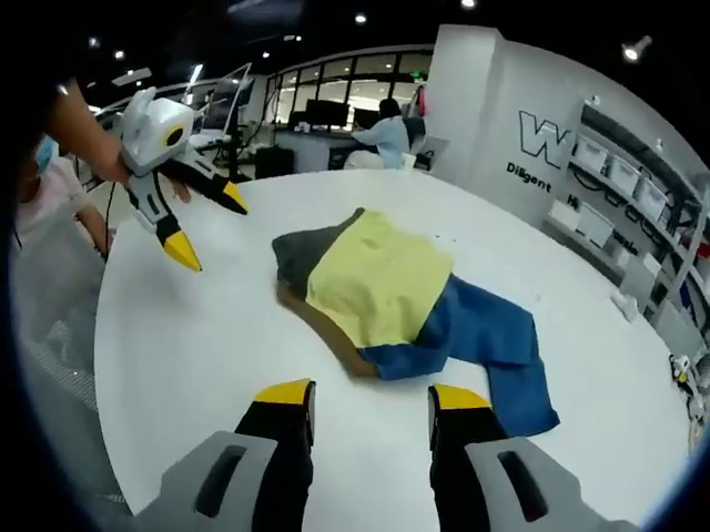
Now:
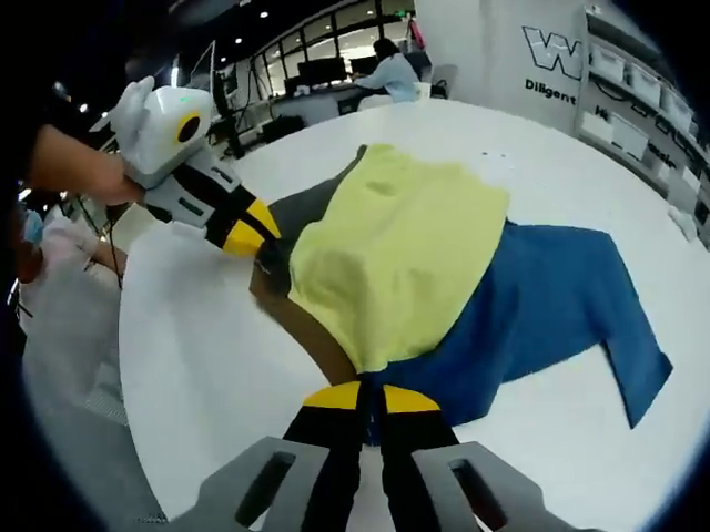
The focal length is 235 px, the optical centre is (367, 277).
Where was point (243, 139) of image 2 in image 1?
[238, 154]
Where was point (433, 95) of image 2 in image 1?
[417, 166]
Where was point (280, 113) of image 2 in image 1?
[277, 142]
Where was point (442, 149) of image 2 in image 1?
[407, 225]
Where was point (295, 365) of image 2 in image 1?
[270, 361]
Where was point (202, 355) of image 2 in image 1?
[192, 341]
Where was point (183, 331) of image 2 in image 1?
[176, 319]
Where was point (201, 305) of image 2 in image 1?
[195, 303]
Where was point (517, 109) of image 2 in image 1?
[494, 189]
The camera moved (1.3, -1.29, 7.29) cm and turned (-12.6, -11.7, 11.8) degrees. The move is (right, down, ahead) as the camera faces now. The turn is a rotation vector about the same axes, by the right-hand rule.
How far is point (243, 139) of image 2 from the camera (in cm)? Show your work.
Match in image 1: (238, 154)
Lens distortion: too large to triangulate
Depth ≈ 314.5 cm
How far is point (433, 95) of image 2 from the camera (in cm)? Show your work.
Match in image 1: (417, 166)
Lens distortion: too large to triangulate
Depth ≈ 150.4 cm
